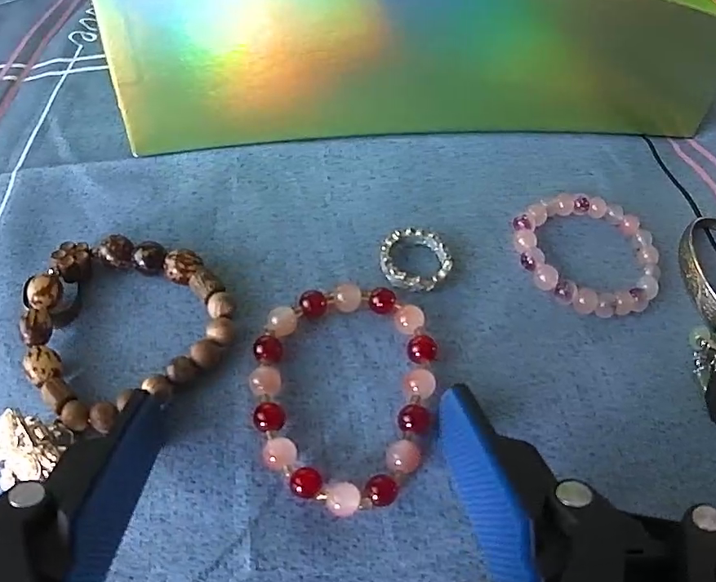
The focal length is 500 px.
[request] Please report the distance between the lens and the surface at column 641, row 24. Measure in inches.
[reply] 6.2
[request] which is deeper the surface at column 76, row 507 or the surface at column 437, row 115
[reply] surface at column 437, row 115
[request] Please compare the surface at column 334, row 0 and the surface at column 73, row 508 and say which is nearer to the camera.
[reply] surface at column 73, row 508
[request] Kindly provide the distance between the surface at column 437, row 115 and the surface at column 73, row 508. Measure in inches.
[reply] 6.9
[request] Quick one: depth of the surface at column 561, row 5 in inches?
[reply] 5.8
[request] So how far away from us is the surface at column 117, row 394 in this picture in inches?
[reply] 4.8
